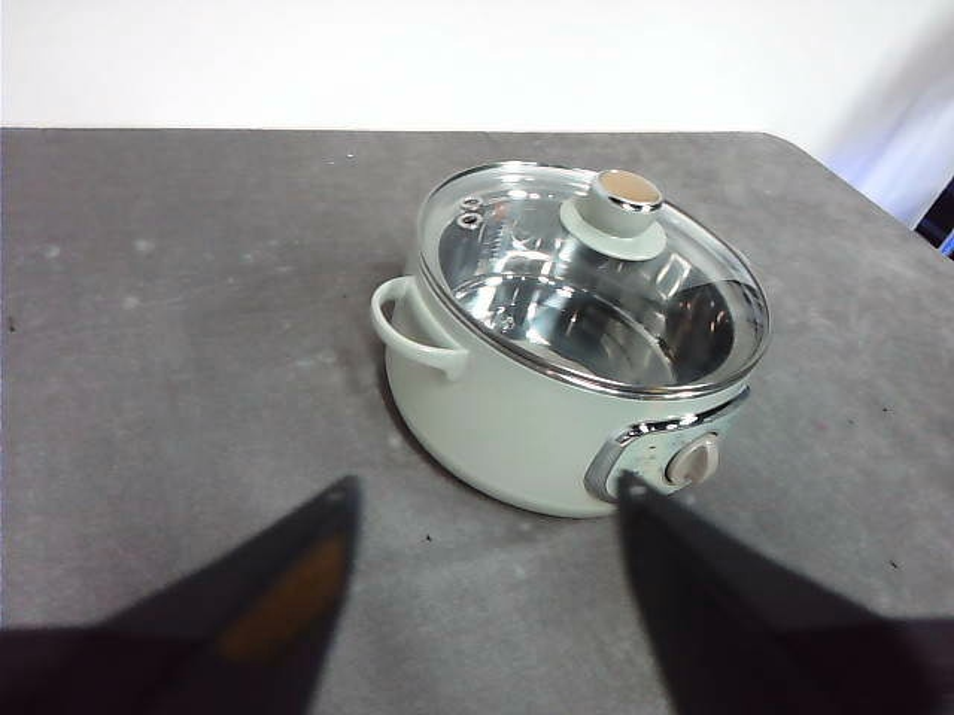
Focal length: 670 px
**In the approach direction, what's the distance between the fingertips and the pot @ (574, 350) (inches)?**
About 15.4 inches.

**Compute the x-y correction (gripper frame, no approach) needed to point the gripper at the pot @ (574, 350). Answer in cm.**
It's 6.9 centimeters right and 11.1 centimeters down.

